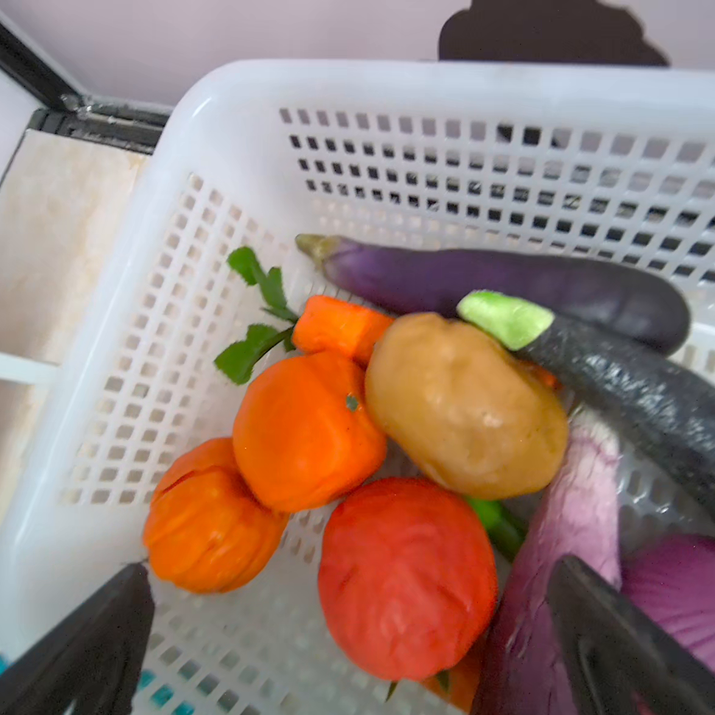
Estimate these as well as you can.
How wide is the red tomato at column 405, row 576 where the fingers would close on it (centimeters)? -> Looks like 7.3 centimeters.
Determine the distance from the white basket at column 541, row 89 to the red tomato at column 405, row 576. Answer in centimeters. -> The distance is about 17.4 centimeters.
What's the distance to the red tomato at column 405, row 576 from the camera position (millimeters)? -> Depth: 154 millimeters.
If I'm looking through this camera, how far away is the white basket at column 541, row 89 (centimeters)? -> It's roughly 14.8 centimeters from the lens.
